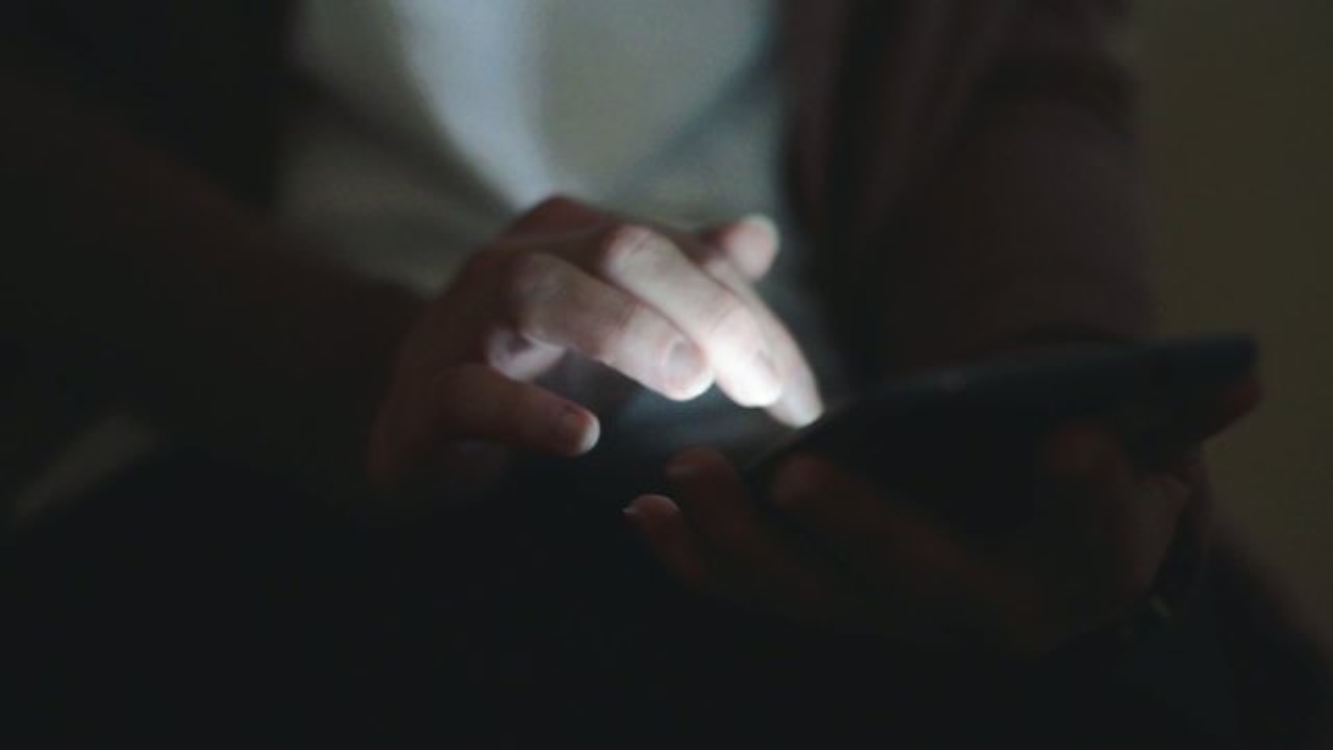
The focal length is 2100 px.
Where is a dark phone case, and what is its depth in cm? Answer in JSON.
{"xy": [1013, 415], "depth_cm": 54.9}
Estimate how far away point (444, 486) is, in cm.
66.7
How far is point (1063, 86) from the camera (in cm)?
81.0
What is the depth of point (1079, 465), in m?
0.557
